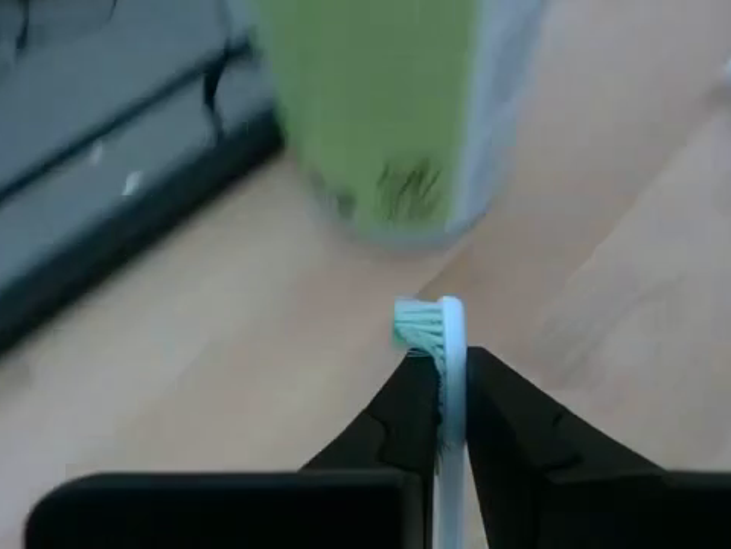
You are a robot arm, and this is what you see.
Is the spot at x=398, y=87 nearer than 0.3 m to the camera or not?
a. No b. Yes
b
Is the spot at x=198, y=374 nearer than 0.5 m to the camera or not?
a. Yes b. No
a
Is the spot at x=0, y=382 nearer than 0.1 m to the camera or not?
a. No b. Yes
a
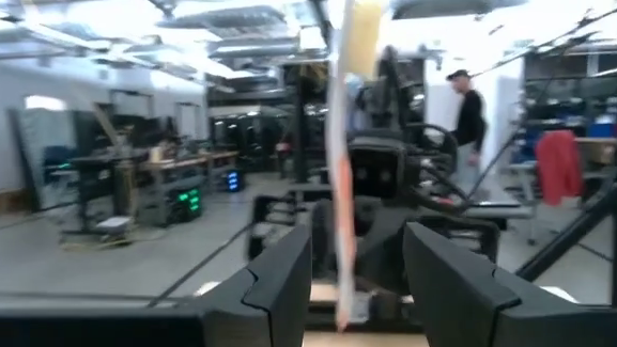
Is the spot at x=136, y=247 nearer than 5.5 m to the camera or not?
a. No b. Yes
b
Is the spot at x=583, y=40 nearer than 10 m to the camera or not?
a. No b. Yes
b
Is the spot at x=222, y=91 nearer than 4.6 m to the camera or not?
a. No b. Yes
a
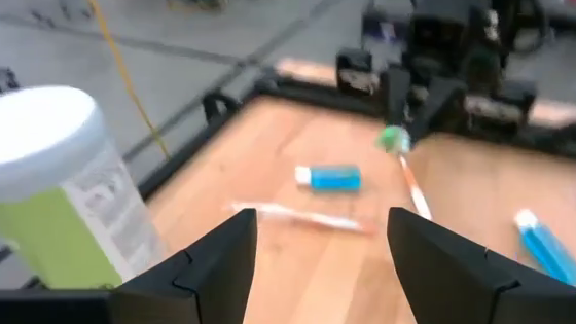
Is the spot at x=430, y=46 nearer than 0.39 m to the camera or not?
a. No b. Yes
b
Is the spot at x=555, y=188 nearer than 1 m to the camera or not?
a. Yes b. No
a
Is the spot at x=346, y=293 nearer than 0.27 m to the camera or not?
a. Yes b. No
b
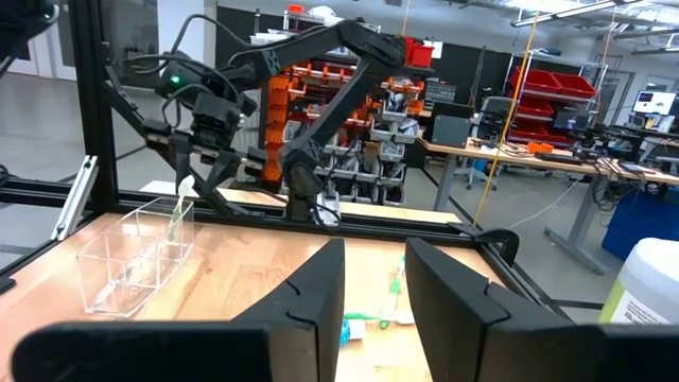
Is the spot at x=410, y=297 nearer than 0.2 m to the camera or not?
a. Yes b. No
a
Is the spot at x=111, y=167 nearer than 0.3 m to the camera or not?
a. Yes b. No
b
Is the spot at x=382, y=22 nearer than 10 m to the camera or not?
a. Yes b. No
a
